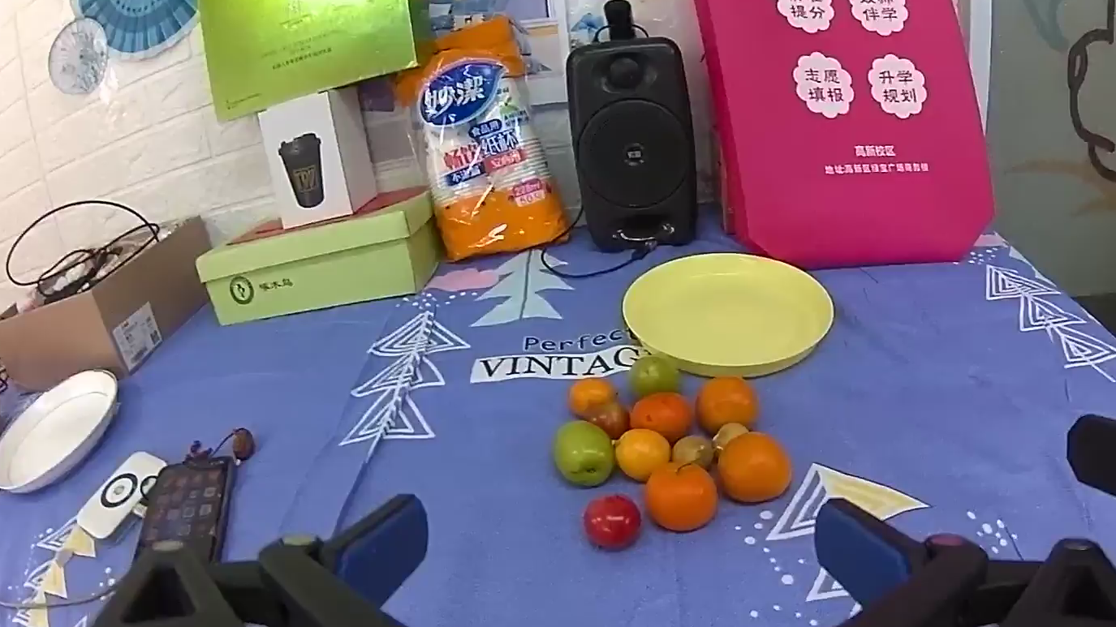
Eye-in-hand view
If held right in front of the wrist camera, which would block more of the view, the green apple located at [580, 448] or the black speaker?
the black speaker
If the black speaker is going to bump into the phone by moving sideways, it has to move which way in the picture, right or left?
left
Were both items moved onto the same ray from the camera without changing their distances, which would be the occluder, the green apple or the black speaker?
the green apple
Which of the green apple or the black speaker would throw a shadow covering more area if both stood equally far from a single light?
the black speaker
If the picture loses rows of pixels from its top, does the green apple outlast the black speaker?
yes
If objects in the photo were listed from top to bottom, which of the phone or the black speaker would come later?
the phone
